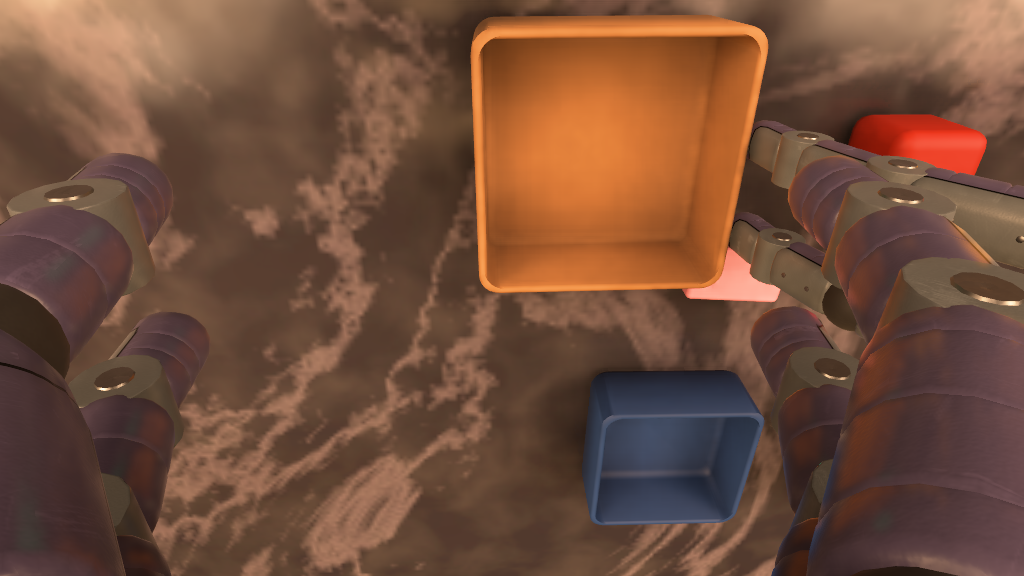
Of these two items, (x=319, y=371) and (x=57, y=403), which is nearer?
(x=57, y=403)

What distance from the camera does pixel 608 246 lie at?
0.318m

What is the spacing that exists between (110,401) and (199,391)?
0.281m

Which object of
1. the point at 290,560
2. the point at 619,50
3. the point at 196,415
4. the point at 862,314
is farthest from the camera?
the point at 290,560

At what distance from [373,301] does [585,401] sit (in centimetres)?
15.8

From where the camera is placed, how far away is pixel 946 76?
29.1 centimetres

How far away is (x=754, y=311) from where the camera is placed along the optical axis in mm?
359

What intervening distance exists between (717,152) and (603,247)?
77 millimetres

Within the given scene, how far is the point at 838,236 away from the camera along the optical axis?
12.0 cm

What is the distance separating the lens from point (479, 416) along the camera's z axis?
39.4 centimetres

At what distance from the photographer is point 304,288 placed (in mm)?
339

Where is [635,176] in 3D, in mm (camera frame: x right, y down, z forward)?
(66, -60, 307)

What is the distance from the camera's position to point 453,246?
328mm

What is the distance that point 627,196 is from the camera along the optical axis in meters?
0.313

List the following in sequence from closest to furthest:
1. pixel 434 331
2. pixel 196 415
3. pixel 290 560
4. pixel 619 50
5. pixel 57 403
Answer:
1. pixel 57 403
2. pixel 619 50
3. pixel 434 331
4. pixel 196 415
5. pixel 290 560

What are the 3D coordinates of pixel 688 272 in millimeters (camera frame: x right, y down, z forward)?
(90, -8, 292)

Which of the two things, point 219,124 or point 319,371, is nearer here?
point 219,124

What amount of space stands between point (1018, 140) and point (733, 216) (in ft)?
0.599

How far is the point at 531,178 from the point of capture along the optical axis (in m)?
0.306

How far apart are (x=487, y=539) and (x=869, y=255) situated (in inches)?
16.65

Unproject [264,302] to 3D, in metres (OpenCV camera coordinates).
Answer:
(-0.148, 0.009, 0.342)

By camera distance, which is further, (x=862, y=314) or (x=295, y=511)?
(x=295, y=511)

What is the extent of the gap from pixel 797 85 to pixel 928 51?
0.064 metres
